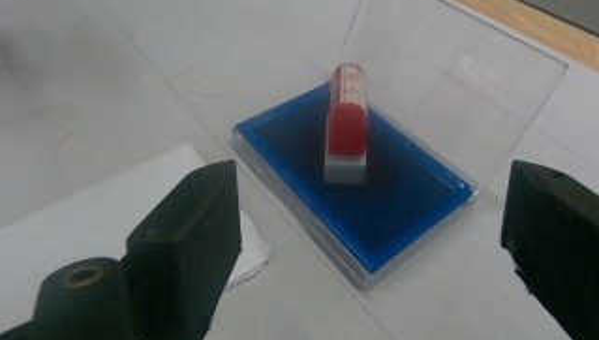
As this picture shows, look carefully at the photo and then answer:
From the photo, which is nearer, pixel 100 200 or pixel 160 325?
pixel 160 325

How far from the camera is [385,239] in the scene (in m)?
0.21

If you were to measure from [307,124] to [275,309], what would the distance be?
0.393 ft

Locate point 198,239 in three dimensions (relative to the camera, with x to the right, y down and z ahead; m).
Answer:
(-0.018, 0.013, 0.076)

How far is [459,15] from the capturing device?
0.721 feet

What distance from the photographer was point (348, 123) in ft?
0.68

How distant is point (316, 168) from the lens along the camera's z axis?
0.25 m

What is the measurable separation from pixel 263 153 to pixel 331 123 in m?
0.06

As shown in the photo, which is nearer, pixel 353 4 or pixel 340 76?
pixel 340 76

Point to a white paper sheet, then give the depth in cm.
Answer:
(79, 222), 24.4 cm

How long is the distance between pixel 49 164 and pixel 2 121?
0.06 metres

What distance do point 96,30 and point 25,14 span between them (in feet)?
0.26

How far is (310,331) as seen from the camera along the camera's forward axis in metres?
0.20

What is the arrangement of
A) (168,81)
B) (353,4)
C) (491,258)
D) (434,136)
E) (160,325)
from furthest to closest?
(353,4), (168,81), (434,136), (491,258), (160,325)

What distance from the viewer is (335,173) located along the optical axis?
23.3cm

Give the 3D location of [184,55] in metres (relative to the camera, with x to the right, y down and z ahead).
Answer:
(-0.096, -0.097, 0.354)

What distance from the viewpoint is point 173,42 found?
367mm

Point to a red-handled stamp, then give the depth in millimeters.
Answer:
(348, 119), 205 millimeters

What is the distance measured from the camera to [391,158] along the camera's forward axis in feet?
0.82
